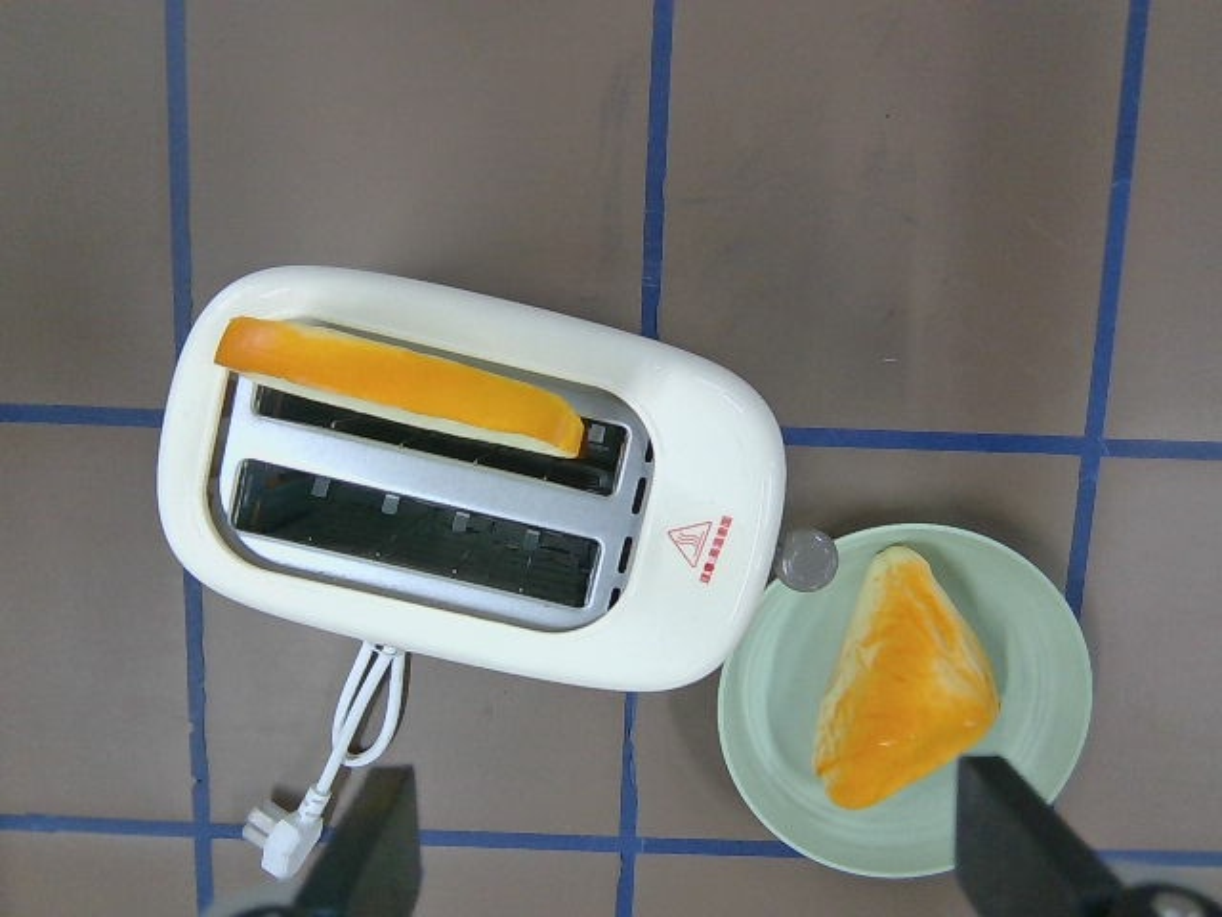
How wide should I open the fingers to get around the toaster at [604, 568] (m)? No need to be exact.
about 0.13 meters
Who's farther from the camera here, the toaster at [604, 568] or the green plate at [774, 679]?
the green plate
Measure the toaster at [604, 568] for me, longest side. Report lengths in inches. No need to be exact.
about 9 inches
